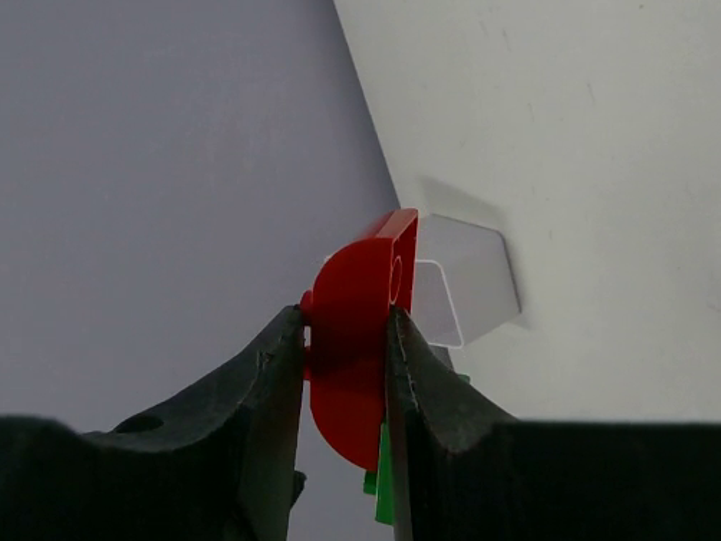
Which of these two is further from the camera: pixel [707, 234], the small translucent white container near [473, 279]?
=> It's the small translucent white container near [473, 279].
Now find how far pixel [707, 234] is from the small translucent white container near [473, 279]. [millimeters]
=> It's about 226 mm.
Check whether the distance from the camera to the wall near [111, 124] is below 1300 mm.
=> Yep.
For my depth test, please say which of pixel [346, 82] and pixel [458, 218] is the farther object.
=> Pixel [346, 82] is further.
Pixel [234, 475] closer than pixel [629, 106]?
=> Yep.
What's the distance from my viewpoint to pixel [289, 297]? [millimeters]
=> 741 mm from the camera.
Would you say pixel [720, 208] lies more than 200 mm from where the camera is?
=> Yep.
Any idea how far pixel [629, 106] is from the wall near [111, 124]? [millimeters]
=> Looks like 549 mm.
